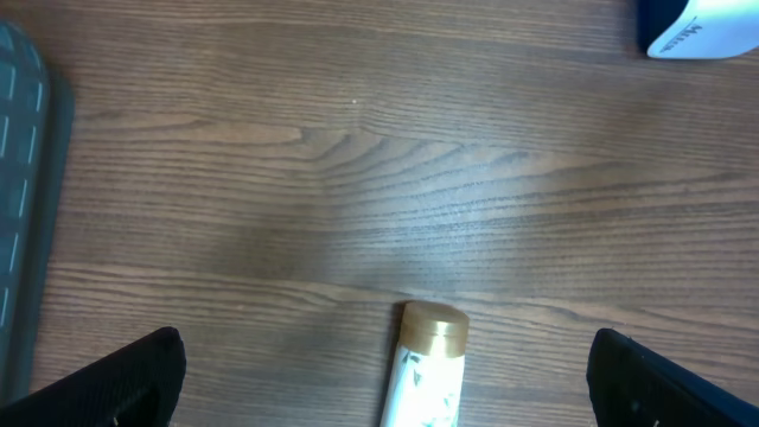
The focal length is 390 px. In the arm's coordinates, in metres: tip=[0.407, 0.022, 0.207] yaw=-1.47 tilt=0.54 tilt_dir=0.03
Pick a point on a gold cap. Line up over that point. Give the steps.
Gold cap: at (433, 324)
Where the gripper would land: (367, 279)
Gap right in the picture ≈ 0.044 m
Gap up in the picture ≈ -0.027 m
Picture right, in the arm's axes = (cos(yaw), sin(yaw)) = (cos(-1.47), sin(-1.47)) = (0.101, -0.995)
Picture up, in the arm's axes = (-sin(yaw), cos(yaw)) = (0.995, 0.101)
Move = gap right × picture right + gap up × picture up = 0.044 × (0.101, -0.995) + (-0.027) × (0.995, 0.101) = (-0.022, -0.047) m
Target = tip + move = (0.407, 0.022) + (-0.022, -0.047) = (0.385, -0.025) m
Distance to move = √((-0.022)² + (-0.047)²) = 0.052 m
Lined up before moving (within 0.02 m)? 0.052 ≥ 0.02, so no
